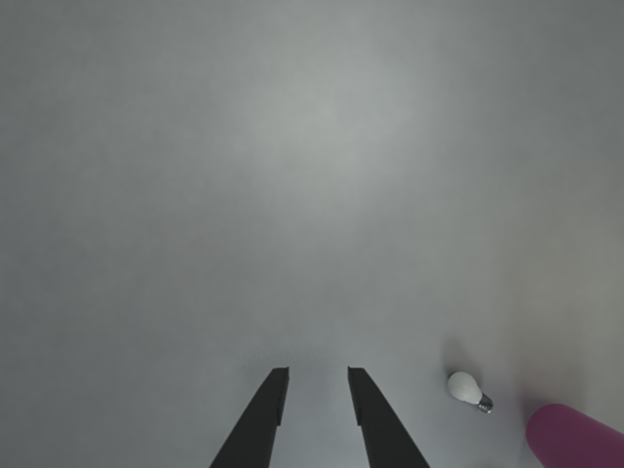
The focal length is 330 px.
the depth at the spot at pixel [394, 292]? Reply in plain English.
The distance between the lens and the spot at pixel [394, 292] is 26.4 centimetres.
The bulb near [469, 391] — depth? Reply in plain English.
The bulb near [469, 391] sits 24.5 centimetres from the camera.
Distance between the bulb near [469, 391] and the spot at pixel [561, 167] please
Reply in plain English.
Taking depth into account, the bulb near [469, 391] and the spot at pixel [561, 167] are 18.9 centimetres apart.
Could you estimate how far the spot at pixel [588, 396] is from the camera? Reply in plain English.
The spot at pixel [588, 396] has a depth from the camera of 26.5 centimetres.
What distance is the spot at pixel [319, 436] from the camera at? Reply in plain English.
The estimated depth of the spot at pixel [319, 436] from the camera is 26.5 centimetres.
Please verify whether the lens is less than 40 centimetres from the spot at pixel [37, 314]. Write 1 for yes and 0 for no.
1
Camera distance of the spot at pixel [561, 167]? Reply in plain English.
The spot at pixel [561, 167] is at a depth of 26.2 centimetres.
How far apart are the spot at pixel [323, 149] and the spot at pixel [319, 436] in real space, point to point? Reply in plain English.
The segment joining the spot at pixel [323, 149] and the spot at pixel [319, 436] has a length of 22.9 centimetres.
